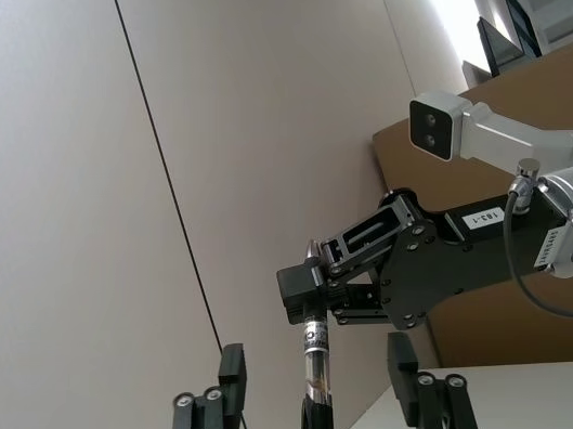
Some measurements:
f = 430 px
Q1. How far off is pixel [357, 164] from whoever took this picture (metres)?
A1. 0.938 metres.

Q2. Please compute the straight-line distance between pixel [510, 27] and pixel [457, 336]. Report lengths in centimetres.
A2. 206.7 centimetres.

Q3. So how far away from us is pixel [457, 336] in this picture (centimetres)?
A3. 93.5 centimetres.

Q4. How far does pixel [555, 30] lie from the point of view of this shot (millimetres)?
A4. 2336 millimetres.

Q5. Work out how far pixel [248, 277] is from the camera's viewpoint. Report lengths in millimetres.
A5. 628 millimetres.

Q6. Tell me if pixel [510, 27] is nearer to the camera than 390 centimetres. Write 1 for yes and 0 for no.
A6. 1

